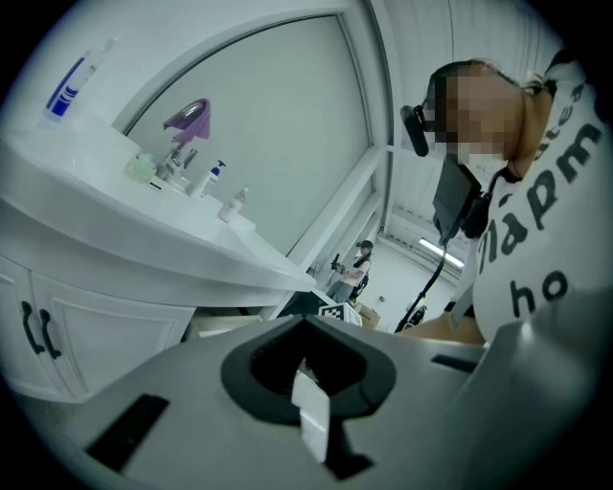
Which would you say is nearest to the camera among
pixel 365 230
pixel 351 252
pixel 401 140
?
pixel 401 140

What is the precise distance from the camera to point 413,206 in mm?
2491

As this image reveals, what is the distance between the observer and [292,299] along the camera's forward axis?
101.4cm

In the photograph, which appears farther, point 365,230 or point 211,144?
point 365,230

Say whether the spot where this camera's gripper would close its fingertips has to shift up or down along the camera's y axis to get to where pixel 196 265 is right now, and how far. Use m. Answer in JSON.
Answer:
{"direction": "up", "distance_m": 0.026}

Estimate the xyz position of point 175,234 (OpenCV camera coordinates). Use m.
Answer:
(-0.140, -0.011, 0.130)

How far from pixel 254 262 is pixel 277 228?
103.7 cm

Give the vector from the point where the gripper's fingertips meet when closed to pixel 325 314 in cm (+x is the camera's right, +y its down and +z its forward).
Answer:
(4.0, 9.6, 17.8)

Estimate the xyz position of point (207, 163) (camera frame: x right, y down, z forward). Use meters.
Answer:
(-0.495, -0.425, 0.612)

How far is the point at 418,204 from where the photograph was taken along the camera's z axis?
2352 mm

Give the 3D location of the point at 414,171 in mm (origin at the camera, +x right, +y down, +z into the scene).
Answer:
(1767, -1160, 1817)

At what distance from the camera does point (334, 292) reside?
81.33 inches

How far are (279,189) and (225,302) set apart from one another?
0.945 metres

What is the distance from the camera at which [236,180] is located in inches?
30.70

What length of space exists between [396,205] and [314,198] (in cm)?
248.2

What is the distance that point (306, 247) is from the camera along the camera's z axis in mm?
1554

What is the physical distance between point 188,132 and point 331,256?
7.905 ft

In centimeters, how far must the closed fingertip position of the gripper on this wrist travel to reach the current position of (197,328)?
33.7

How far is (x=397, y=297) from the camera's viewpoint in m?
3.380

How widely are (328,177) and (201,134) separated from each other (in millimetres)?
1248

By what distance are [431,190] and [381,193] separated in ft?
2.904

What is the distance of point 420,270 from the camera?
10.903 ft

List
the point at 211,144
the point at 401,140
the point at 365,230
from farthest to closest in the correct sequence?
the point at 365,230, the point at 401,140, the point at 211,144

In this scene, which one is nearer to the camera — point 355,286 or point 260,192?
point 260,192

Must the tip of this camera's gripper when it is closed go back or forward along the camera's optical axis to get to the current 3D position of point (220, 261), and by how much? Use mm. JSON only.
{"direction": "forward", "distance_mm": 79}

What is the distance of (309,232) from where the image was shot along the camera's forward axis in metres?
1.592
